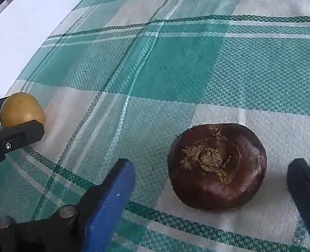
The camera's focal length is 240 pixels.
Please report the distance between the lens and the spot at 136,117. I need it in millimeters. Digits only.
180

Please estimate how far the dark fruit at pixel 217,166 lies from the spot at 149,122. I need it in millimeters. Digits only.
76

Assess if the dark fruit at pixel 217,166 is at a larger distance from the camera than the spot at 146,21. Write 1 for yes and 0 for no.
0

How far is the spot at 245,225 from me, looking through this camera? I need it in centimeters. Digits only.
10.7

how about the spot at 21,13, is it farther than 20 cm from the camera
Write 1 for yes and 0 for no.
1

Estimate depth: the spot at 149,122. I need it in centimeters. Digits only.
17.2

